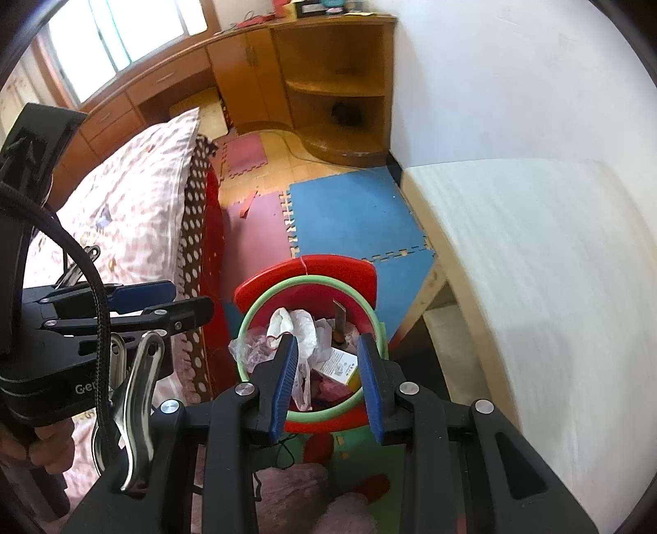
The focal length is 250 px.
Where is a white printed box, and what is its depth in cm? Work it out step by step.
Pixel: (338, 363)
Edges: (329, 378), (344, 351)
Span in the image = √((344 - 329)² + (378 - 351)²) = 31 px
Physical span ≈ 5.3 cm
Depth = focal length × physical span / span in the image = 250 × 5.3 / 31 = 42.7 cm
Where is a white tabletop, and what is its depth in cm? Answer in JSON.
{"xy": [533, 230], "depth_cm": 13.9}
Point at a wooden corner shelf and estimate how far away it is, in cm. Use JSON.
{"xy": [336, 86], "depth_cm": 91.3}
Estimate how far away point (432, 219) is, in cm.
15.8
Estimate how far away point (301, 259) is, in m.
0.471
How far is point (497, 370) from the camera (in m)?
0.114
